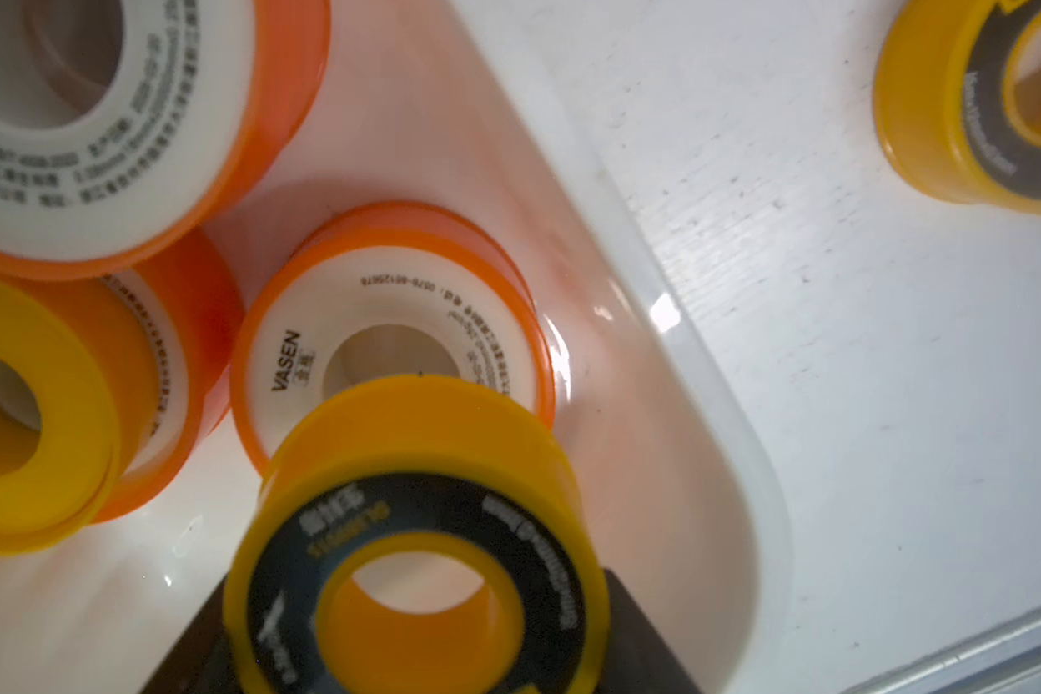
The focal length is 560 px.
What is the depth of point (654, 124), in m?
0.131
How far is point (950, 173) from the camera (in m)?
0.119
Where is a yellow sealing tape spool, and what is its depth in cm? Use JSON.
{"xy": [418, 464], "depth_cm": 7.0}
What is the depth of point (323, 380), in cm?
12.3
